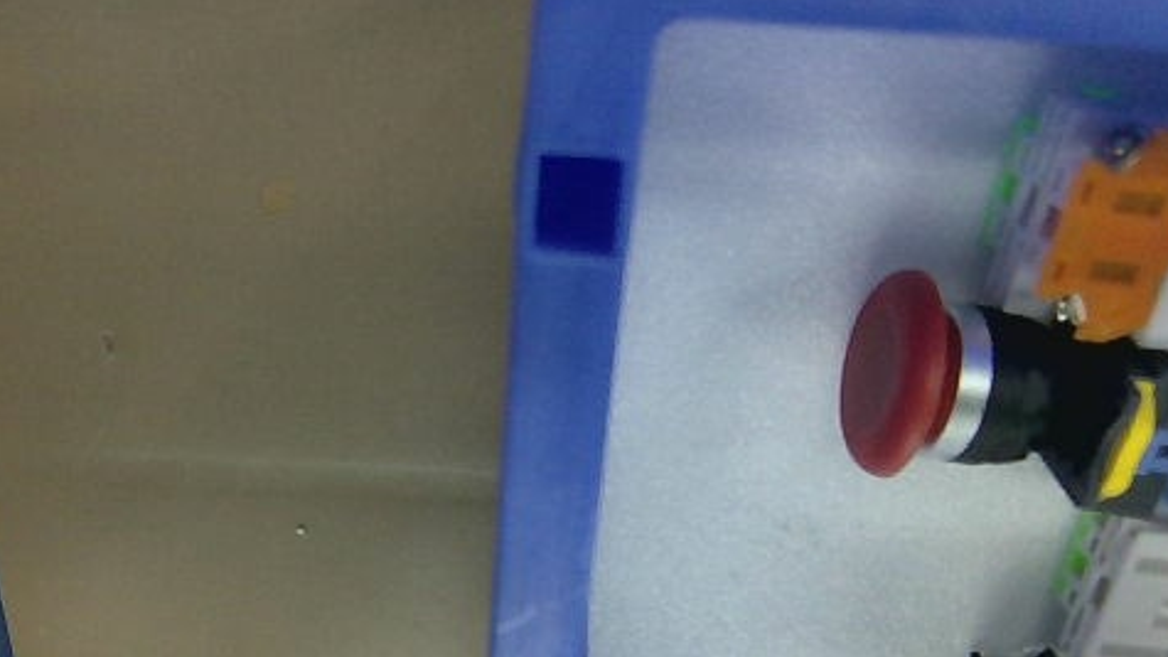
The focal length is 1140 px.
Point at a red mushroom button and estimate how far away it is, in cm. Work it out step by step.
Location: (896, 372)
Endpoints: (884, 474), (918, 271)
Size in the image = sqrt((918 - 884)**2 + (474 - 271)**2) = 206 px
Real size ~ 3.7 cm
Distance from the camera = focal length * real size / size in the image = 1140 * 3.7 / 206 = 20.5 cm
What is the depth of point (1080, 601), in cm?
23.8
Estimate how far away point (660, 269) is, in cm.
24.3
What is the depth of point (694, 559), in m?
0.267
